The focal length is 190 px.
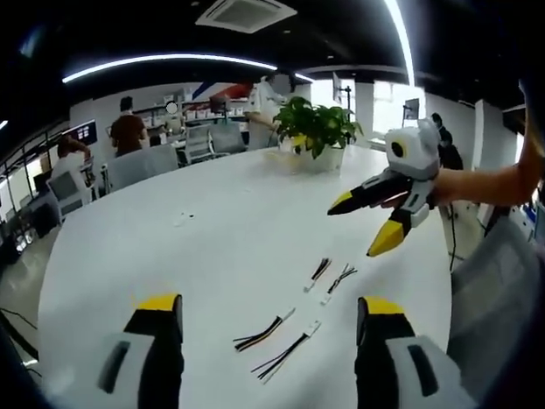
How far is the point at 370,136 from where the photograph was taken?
15.808ft

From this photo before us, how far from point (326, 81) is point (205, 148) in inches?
188.76

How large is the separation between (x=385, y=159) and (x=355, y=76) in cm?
519.3

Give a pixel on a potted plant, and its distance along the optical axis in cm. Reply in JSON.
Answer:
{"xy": [314, 130], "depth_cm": 67.8}

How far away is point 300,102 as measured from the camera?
71.4cm

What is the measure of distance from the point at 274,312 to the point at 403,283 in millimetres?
217

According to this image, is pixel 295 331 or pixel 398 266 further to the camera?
pixel 398 266

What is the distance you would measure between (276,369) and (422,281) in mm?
273

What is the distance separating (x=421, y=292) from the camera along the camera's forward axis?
0.201 metres

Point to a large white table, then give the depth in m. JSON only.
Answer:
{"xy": [170, 240], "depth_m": 0.351}

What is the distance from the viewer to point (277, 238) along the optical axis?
361 millimetres

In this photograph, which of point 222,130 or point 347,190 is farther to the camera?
point 222,130

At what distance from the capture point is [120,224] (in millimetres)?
405

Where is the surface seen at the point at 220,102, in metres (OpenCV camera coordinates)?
(-1.311, -2.596, 4.089)

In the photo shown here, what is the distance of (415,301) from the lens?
0.623ft

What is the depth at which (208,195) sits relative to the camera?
56.6 cm

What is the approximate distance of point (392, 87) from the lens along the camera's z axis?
3.762m

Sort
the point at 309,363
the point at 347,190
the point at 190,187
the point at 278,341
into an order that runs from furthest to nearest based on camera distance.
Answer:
the point at 190,187, the point at 347,190, the point at 278,341, the point at 309,363

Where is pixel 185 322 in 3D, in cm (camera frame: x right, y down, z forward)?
(-11.6, 15.3, 18.6)
